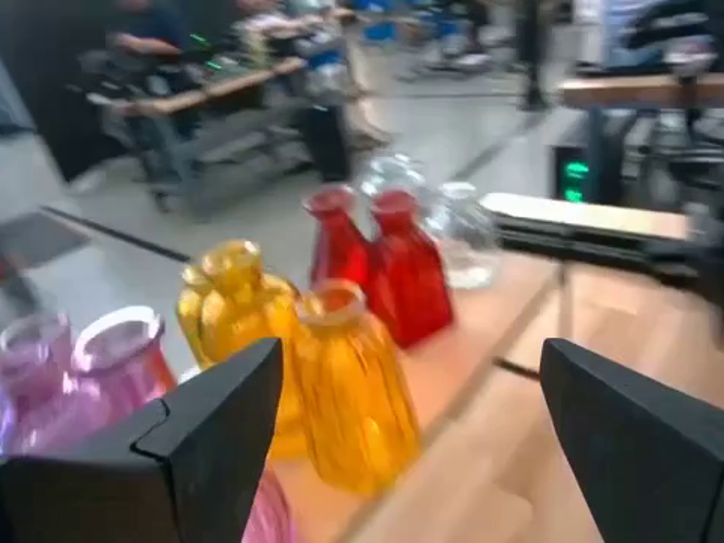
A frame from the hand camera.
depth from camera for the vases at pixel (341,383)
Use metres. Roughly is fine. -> 0.24 metres
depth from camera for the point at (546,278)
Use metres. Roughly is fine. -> 0.42 metres
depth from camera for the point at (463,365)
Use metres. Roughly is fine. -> 0.34 metres
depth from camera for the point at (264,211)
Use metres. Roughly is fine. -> 3.66 metres
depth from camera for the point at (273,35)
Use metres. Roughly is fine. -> 3.87 metres
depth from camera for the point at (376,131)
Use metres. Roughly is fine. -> 4.50 metres
